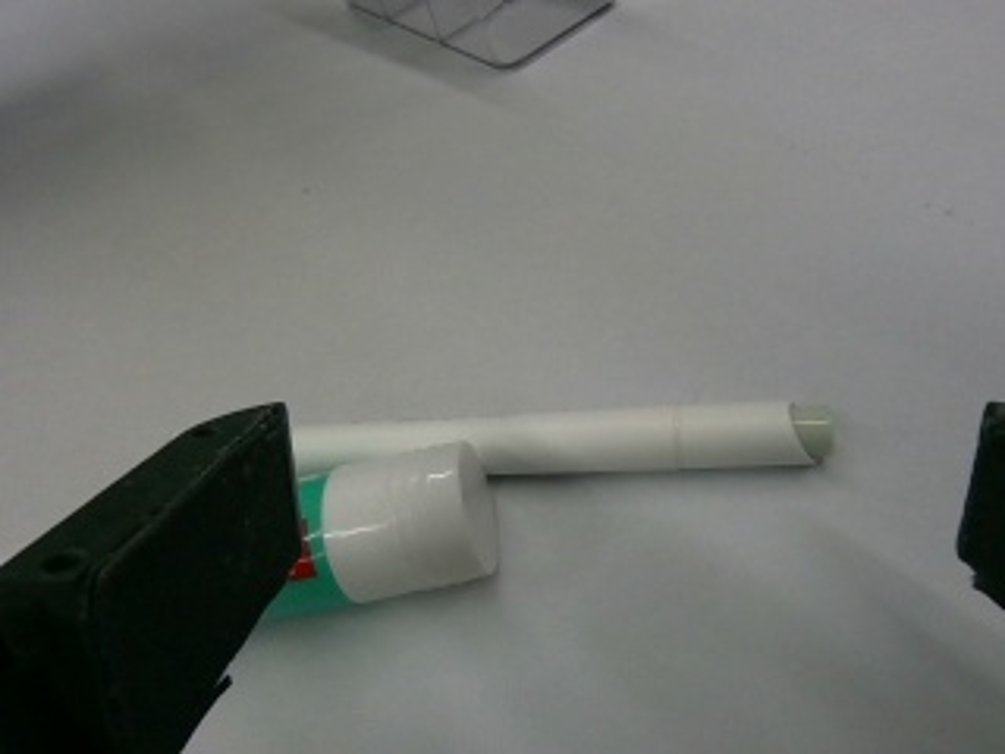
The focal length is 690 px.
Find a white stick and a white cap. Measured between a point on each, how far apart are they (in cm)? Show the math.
White stick: pixel (733, 435), depth ≈ 13.5 cm
White cap: pixel (406, 507), depth ≈ 11.9 cm
Gap in the image plane ≈ 6.2 cm
Depth gap = 13.5 − 11.9 = 1.6 cm
Straight-line distance = √(gap in the image plane² + depth gap²) = √(6.2² + 1.6²) = 6.4 cm
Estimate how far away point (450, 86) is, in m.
0.251
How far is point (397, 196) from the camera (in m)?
0.216
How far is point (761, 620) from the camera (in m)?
0.119
